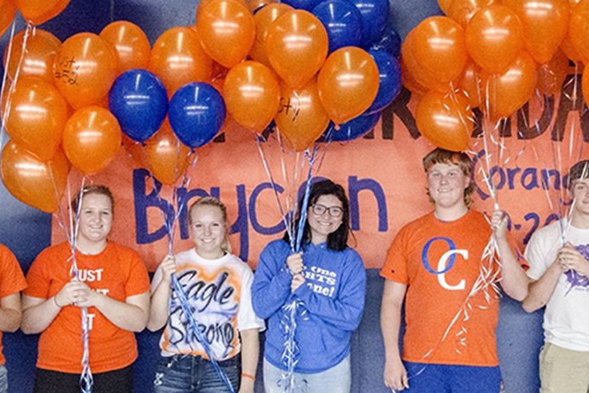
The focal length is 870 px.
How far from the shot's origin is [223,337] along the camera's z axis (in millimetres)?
3216

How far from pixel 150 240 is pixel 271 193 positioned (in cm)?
53

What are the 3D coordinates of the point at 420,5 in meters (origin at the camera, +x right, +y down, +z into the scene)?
(0.52, -0.78, 3.64)

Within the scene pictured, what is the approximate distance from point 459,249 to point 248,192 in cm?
92

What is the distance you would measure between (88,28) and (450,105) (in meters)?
1.57

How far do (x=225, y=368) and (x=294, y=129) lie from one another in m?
0.93

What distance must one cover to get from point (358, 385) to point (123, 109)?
1.44 m

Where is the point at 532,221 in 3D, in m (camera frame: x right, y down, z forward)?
(0.96, 0.10, 3.51)

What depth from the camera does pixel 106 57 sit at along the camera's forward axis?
119 inches

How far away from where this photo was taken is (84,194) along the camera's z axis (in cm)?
314

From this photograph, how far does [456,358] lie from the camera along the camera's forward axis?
3.10 m

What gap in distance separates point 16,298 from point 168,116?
0.83 metres

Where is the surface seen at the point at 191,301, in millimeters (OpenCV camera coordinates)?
(-384, 390, 3238)

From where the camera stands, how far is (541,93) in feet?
11.2

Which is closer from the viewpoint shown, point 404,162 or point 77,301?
point 77,301

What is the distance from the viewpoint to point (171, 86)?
3125 mm

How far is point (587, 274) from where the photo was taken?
3.08 m

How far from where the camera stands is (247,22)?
2965 mm

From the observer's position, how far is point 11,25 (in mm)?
3299

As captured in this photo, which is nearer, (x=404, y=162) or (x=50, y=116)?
(x=50, y=116)
